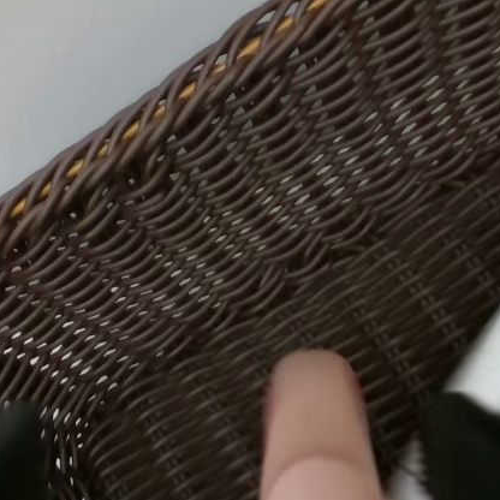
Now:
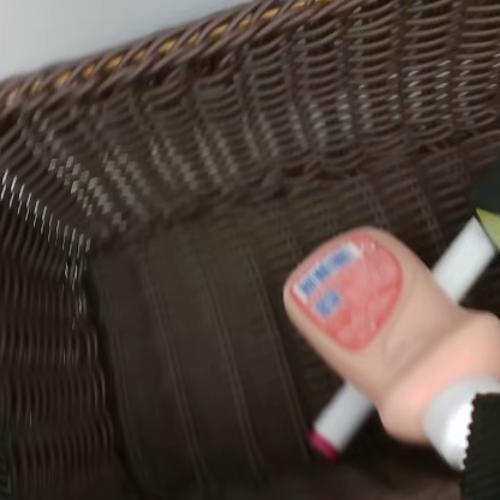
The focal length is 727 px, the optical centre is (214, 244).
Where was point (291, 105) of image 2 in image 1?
[257, 187]
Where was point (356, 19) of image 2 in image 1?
[297, 65]
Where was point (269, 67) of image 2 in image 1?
[211, 153]
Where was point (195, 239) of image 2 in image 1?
[200, 376]
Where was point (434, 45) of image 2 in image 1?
[410, 63]
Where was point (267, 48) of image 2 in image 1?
[198, 132]
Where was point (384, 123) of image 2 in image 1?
[382, 173]
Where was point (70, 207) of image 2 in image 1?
[36, 383]
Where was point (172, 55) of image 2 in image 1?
[83, 177]
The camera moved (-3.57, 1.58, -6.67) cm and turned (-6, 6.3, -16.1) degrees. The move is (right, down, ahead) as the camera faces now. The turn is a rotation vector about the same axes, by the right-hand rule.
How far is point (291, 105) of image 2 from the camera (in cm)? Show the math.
Same point in image 1: (257, 187)
Lens distortion: small
With the camera's turn undone = (257, 187) rotated by (6, -6.3, 16.1) degrees = (203, 114)
Disparity in x = 203 - 291 = -88 px
Pixels from centre = 203 - 214 = -11 px
Depth = (focal length * move right - pixels from centre * move ahead) / disparity = (727 * (-3.57) - (-11) * (-6.67)) / (-88) = (-2595.39 - 73.37) / (-88) = -2668.76 / (-88) = 30.3 cm
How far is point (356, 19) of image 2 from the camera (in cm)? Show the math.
Same point in image 1: (297, 65)
Lens distortion: small
With the camera's turn undone = (297, 65) rotated by (6, -6.3, 16.1) degrees = (277, 5)
Disparity in x = 277 - 356 = -79 px
Pixels from centre = 277 - 214 = 63 px
Depth = (focal length * move right - pixels from centre * move ahead) / disparity = (727 * (-3.57) - 63 * (-6.67)) / (-79) = (-2595.39 - (-420.21)) / (-79) = -2175.18 / (-79) = 27.5 cm
